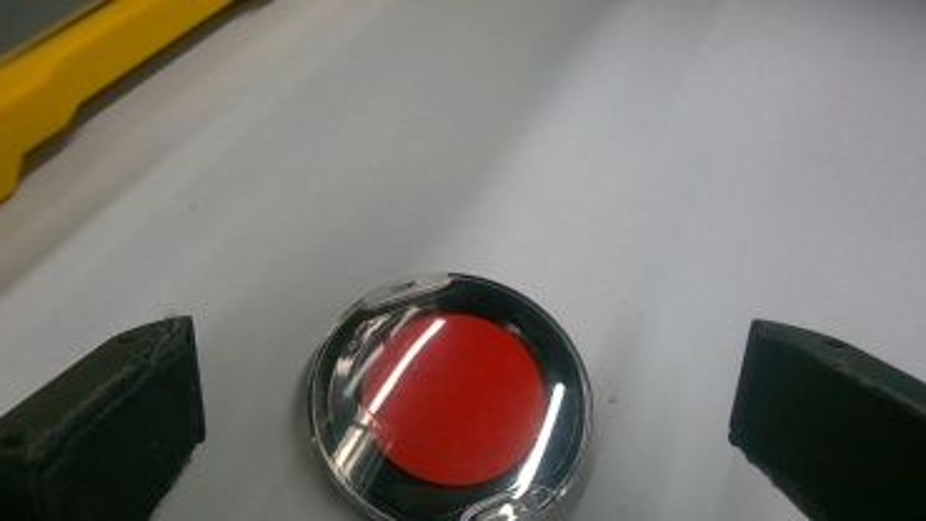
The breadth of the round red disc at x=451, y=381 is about 39 millimetres.
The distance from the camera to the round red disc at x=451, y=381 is 120 millimetres.
